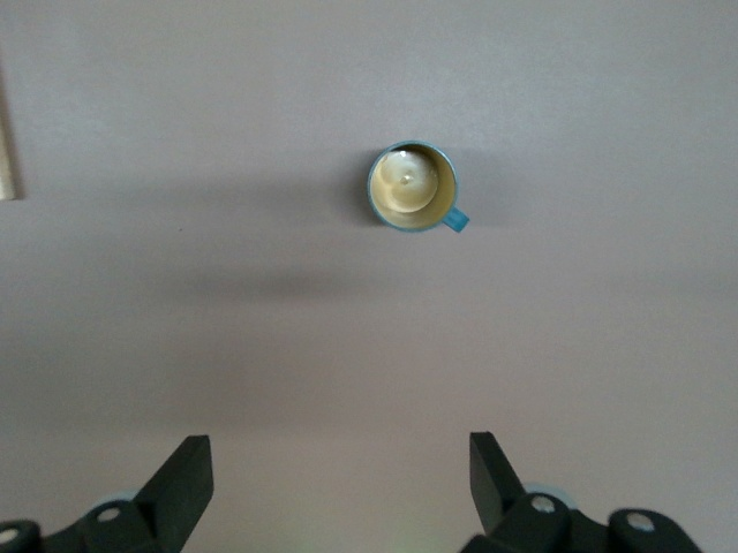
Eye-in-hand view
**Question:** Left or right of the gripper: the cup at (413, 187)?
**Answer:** right

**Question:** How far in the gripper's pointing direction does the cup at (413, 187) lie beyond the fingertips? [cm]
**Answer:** around 34.9 cm

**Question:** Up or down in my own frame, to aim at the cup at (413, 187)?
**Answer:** up

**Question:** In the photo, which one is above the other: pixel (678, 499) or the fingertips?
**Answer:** the fingertips

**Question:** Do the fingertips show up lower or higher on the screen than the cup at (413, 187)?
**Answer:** lower

